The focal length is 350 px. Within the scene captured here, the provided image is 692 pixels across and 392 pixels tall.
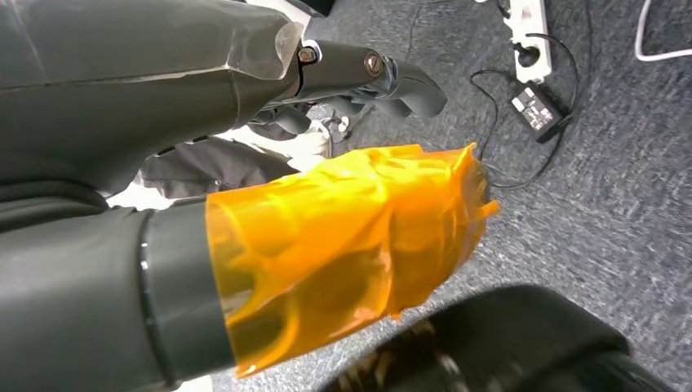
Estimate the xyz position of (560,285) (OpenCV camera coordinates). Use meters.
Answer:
(0.314, 0.135, 0.514)

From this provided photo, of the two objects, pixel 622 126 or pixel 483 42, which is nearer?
pixel 622 126

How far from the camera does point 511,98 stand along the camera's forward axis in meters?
0.619

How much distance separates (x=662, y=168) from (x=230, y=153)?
607mm

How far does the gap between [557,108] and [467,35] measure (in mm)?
301

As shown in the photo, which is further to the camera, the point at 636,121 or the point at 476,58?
the point at 476,58

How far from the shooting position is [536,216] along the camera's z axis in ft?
1.847

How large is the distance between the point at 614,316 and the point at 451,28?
0.654 meters

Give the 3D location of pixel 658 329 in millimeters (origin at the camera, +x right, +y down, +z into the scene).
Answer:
(374, 164, 419)

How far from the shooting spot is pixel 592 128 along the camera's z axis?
52.5cm

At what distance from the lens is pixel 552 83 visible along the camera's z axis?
1.928 feet

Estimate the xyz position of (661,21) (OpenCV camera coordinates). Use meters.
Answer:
(0.438, -0.239, 0.487)

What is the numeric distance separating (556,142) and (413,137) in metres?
0.321

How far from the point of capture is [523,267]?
22.07 inches

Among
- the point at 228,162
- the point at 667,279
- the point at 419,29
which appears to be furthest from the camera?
the point at 419,29

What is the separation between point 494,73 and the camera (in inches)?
26.97

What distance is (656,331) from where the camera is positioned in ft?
1.376

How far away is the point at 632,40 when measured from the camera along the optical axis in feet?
1.669

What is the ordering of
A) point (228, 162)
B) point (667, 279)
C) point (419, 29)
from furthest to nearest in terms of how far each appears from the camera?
point (419, 29) → point (228, 162) → point (667, 279)

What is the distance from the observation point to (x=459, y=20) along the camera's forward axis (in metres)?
0.790

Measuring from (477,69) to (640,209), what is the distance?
398 mm

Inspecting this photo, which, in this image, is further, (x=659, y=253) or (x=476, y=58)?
(x=476, y=58)

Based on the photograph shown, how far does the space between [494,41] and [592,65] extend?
211mm
